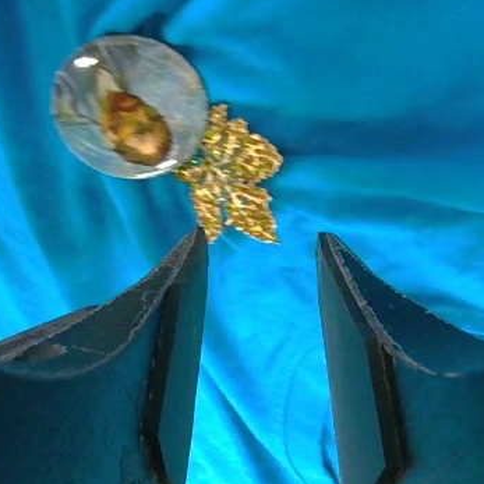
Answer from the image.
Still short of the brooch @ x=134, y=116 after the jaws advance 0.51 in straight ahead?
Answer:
yes
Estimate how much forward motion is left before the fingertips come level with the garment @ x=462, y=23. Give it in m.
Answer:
0.018
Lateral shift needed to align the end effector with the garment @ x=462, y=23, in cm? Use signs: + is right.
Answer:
+4.4
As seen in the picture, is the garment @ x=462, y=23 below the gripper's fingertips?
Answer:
no
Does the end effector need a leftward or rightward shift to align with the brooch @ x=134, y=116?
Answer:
left
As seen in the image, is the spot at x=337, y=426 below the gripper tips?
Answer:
yes
